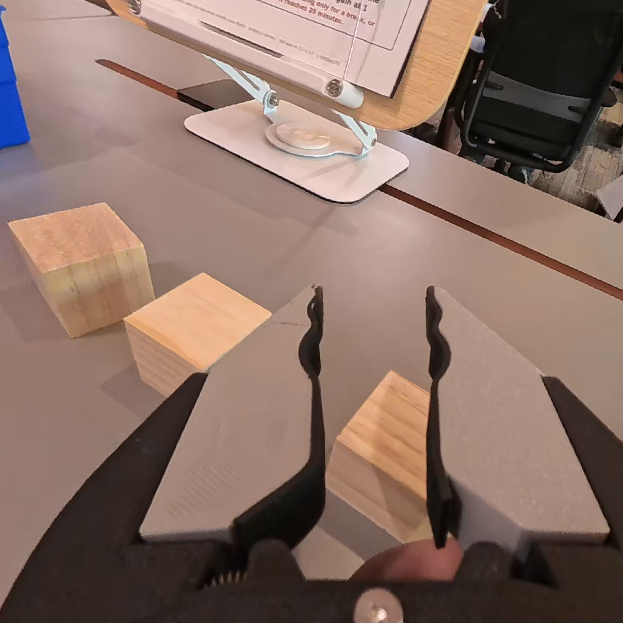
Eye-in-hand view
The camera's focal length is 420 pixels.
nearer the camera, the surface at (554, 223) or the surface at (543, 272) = the surface at (543, 272)
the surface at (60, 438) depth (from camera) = 0.227 metres
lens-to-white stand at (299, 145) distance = 0.479 metres
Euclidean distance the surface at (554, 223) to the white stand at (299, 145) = 0.306 metres
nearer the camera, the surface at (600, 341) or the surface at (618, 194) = the surface at (600, 341)
